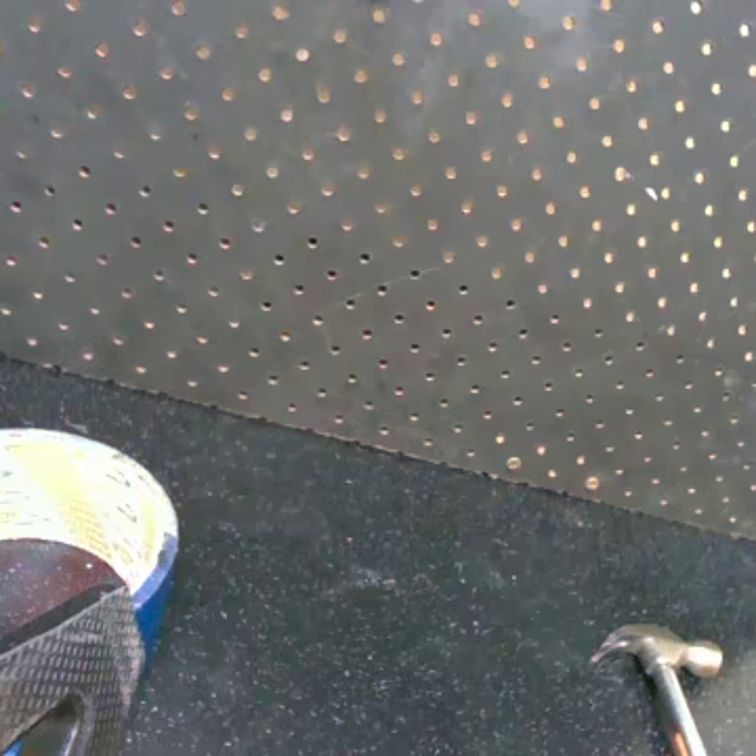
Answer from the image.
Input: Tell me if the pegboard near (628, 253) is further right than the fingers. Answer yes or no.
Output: Yes
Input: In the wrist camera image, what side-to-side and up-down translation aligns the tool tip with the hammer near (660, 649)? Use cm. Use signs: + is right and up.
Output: [9.0, -17.9]
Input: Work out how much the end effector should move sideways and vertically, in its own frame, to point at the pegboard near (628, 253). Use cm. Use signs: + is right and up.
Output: [8.1, -3.1]
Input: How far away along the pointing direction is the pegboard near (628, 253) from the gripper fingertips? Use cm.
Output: 25.9
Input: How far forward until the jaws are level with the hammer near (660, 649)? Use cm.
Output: 14.4
